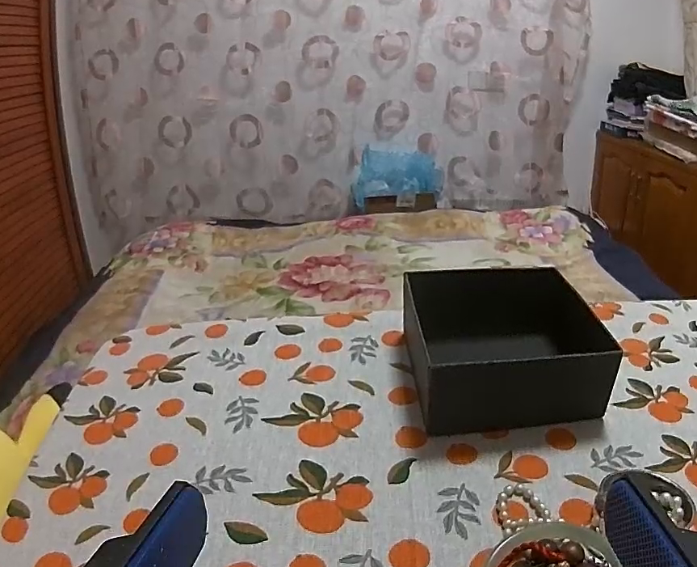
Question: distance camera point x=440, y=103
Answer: It's roughly 2.09 metres from the lens.

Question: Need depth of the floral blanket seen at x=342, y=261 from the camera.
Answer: Depth: 1.32 metres.

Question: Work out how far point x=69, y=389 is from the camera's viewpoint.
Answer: About 0.71 metres from the camera.

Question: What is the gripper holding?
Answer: Nothing

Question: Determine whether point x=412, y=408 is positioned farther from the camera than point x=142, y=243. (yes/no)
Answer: No

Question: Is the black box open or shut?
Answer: The black box is open.

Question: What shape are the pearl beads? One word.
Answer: Round

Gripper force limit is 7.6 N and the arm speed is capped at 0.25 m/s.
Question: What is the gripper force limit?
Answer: 7.6 N

